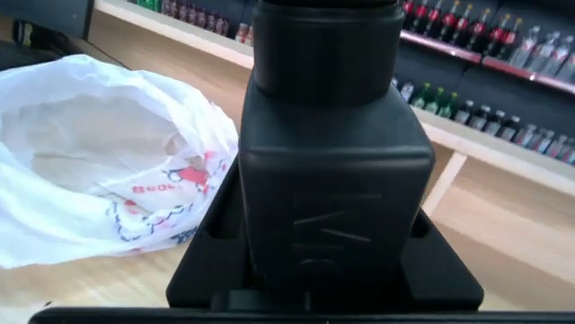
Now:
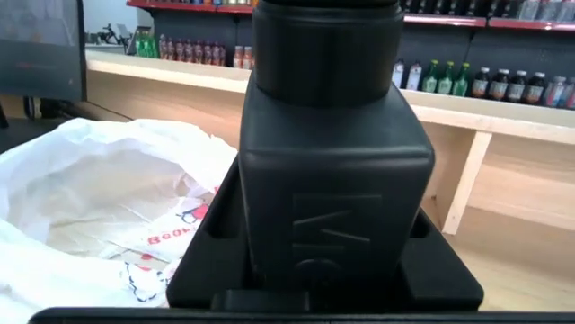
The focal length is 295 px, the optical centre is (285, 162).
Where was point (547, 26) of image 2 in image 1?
[532, 76]
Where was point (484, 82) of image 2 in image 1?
[467, 114]
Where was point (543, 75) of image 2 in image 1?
[518, 119]
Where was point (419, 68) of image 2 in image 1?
[411, 87]
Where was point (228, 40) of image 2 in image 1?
[234, 14]
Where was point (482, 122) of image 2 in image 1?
[460, 144]
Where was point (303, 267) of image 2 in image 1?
on the gripper
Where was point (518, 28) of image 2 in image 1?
[507, 71]
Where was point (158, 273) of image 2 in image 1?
[144, 218]
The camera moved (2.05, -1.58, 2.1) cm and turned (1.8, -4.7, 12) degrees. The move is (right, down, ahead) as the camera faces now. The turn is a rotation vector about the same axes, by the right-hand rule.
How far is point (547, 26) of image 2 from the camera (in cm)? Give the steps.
Same point in image 1: (532, 76)
Lens distortion: small
Without the rotation = (532, 76) rotated by (-1.8, 4.7, -12) degrees = (548, 25)
Parallax in x = 548 - 547 = 1 px, too small to triangulate
Depth by eye ≈ 146.3 cm
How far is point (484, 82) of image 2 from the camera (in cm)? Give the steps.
Same point in image 1: (467, 114)
Lens distortion: small
Without the rotation = (467, 114) rotated by (-1.8, 4.7, -12) degrees = (487, 80)
Parallax in x = 487 - 484 = 3 px, too small to triangulate
Depth by eye ≈ 156.4 cm
